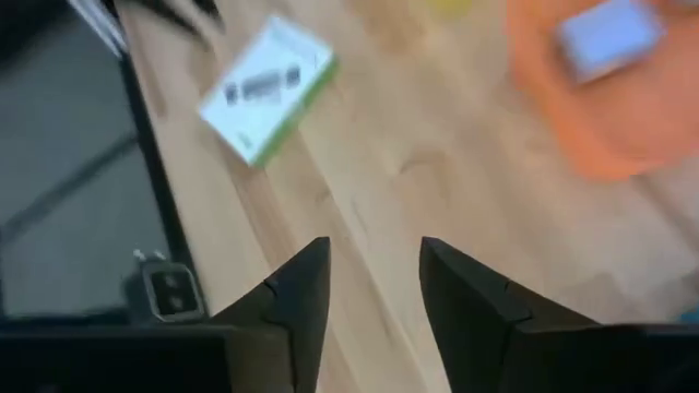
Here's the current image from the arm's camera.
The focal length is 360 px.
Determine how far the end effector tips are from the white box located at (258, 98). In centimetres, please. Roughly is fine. Roughly 25 centimetres
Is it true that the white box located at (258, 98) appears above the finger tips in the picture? Yes
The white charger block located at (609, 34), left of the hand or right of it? Right
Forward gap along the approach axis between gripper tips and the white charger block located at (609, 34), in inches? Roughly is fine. Roughly 6 inches
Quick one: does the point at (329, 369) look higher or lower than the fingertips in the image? Lower
